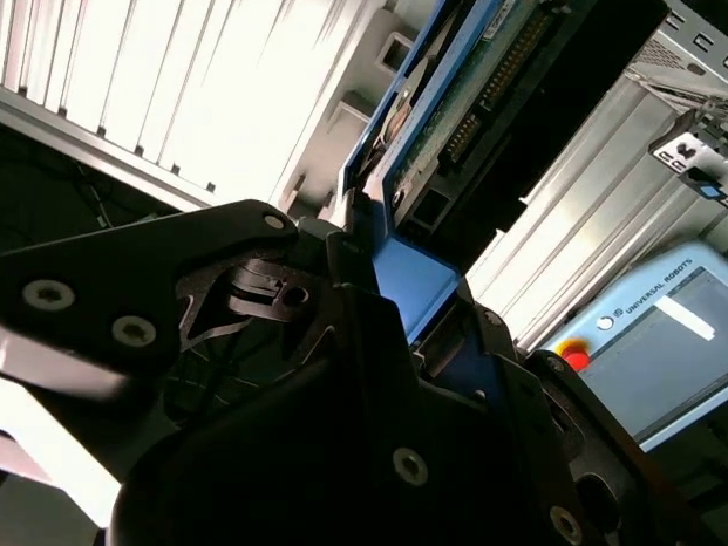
How much farther from the camera is the spot at pixel (13,14) than the spot at pixel (79,286)?
Estimated 341 mm.
Under 300 mm from the camera, the spot at pixel (542,53)? True or false?
True
Is distance camera to the spot at pixel (700,479) smaller than 3000 mm? True or false?
True
distance from camera to the spot at pixel (428,343)?
135 mm.
Can you estimate how far the spot at pixel (428,343) is from the spot at pixel (13,14)?
About 501 mm, straight-line.
